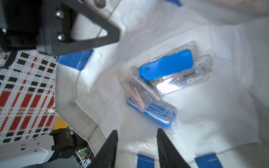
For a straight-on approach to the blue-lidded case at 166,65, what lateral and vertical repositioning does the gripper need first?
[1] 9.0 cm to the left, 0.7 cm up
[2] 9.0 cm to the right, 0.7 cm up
[2] 9.0 cm to the right, 0.7 cm up
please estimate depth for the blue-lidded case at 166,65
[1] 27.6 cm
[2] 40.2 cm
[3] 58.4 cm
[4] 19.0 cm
[1] 27.6 cm
